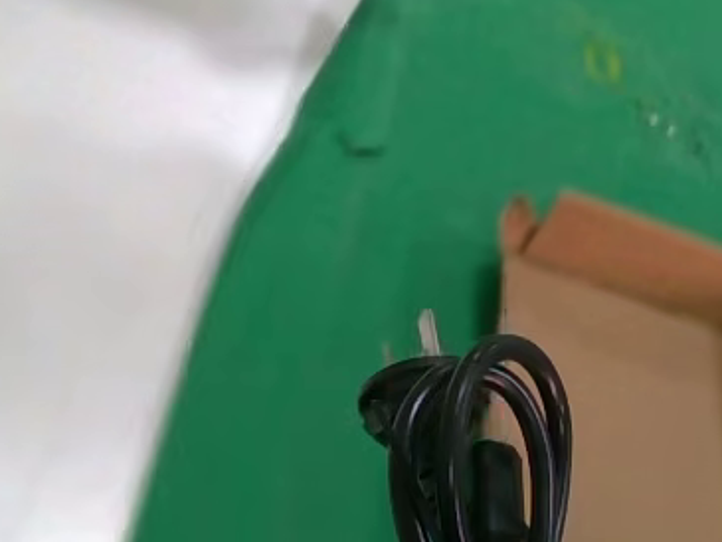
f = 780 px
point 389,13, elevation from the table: 0.029 m
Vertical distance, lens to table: 0.336 m
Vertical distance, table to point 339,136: 0.022 m
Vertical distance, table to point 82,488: 0.000 m
